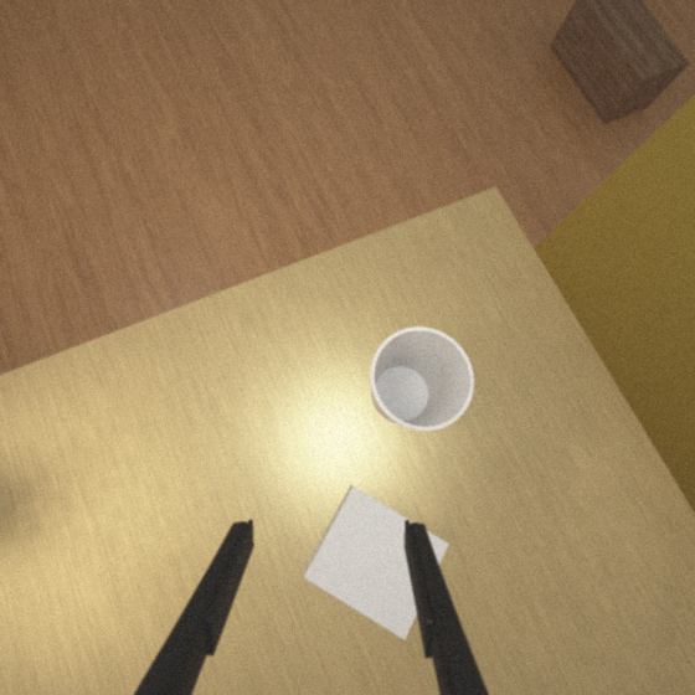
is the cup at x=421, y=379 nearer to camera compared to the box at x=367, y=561 no
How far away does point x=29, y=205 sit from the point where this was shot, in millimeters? It's 1344mm away.
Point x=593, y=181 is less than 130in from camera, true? yes
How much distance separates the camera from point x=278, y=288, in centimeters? 44.4cm or so.
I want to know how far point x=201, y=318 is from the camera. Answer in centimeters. Close to 42.8cm.
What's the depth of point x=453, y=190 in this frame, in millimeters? Estimated at 1506mm.
